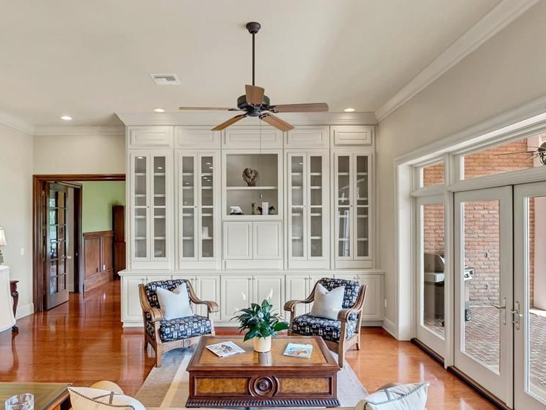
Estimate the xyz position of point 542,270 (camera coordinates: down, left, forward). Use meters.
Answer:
(0.48, -1.96, 2.59)

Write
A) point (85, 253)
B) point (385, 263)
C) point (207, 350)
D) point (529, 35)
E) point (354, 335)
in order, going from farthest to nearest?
point (85, 253) > point (385, 263) > point (354, 335) > point (207, 350) > point (529, 35)

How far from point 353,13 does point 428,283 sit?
3.12 meters

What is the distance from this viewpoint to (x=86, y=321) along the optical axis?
504 centimetres

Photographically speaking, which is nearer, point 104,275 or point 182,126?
point 182,126

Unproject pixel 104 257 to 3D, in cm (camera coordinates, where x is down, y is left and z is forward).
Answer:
(133, 425, 822)

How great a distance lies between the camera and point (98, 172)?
5.44 m

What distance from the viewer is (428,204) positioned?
13.5ft

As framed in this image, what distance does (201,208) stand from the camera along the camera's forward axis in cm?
501

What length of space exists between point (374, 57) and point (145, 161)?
3386mm

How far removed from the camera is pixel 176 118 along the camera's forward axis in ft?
16.1

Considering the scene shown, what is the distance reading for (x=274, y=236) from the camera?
5.02m

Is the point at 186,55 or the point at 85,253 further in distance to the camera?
the point at 85,253

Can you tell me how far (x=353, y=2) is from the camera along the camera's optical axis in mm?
2503

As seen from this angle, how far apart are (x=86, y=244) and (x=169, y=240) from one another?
3.59 meters

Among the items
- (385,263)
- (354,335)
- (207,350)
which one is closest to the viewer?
(207,350)

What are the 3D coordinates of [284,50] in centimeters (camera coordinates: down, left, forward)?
(-139, -10, 314)

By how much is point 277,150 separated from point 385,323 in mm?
2945

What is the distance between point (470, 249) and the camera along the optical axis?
331 cm

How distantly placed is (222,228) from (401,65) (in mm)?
3045

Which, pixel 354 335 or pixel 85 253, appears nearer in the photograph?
pixel 354 335

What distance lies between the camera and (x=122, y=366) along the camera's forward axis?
3.52 meters

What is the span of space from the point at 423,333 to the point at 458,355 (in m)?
0.78
